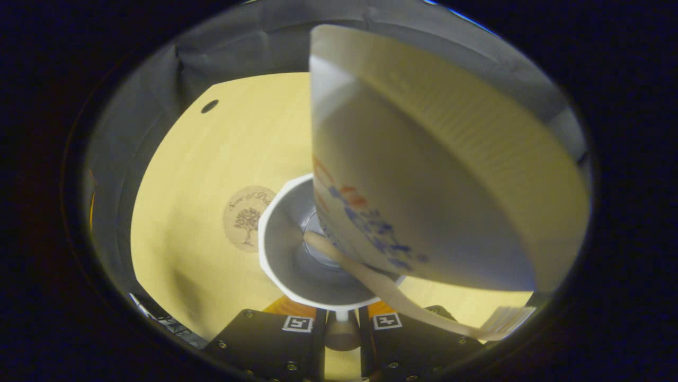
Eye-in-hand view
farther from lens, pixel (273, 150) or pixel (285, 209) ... Pixel (273, 150).
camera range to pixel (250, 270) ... 6.8 inches.
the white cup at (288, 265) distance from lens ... 3.6 inches.
